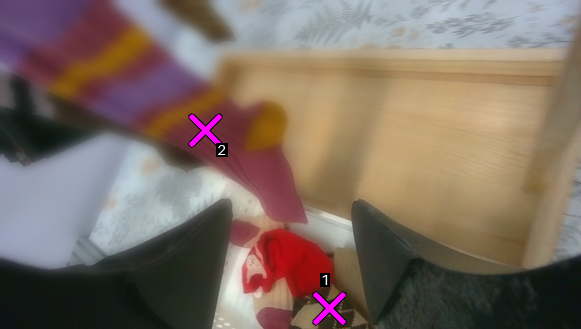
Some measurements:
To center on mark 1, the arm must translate right.
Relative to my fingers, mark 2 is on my left.
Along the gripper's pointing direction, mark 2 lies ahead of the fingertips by 70 millimeters.
